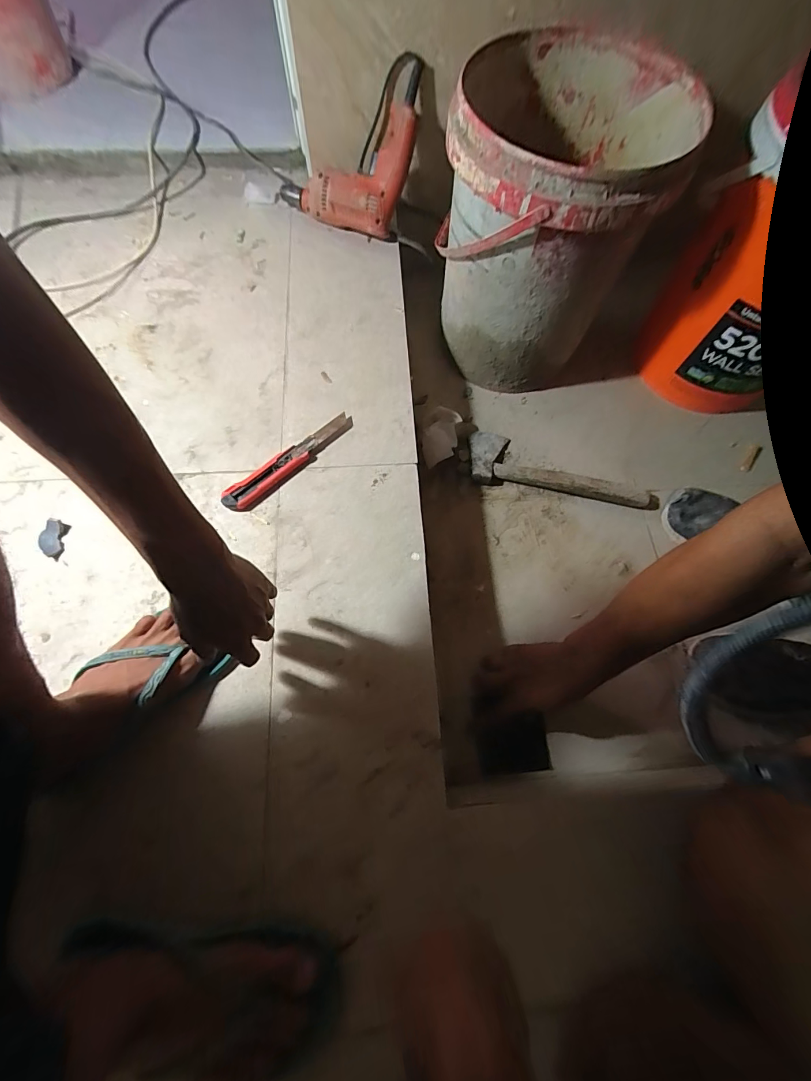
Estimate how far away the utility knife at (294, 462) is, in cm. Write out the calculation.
Opposite edges: (226, 508), (352, 422)
Actual size parallel to the image plane ≈ 21.7 cm
Apparent size = √((352 − 226)² + (508 − 422)²) = 153 px
Focal length ≈ 400 px
Distance = focal length × actual size / apparent size = 400 × 21.7 / 153 = 56.7 cm
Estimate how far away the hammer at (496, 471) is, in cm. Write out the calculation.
Opposite edges: (469, 460), (659, 498)
Actual size parallel to the image plane ≈ 34.2 cm
Apparent size = √((659 − 469)² + (498 − 460)²) = 194 px
Distance = focal length × actual size / apparent size = 400 × 34.2 / 194 = 70.5 cm
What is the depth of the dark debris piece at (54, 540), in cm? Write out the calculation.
Opposite edges: (63, 521), (45, 556)
Actual size parallel to the image plane ≈ 5.0 cm
Apparent size = √((63 − 45)² + (556 − 521)²) = 39 px
Distance = focal length × actual size / apparent size = 400 × 5.0 / 39 = 51.3 cm
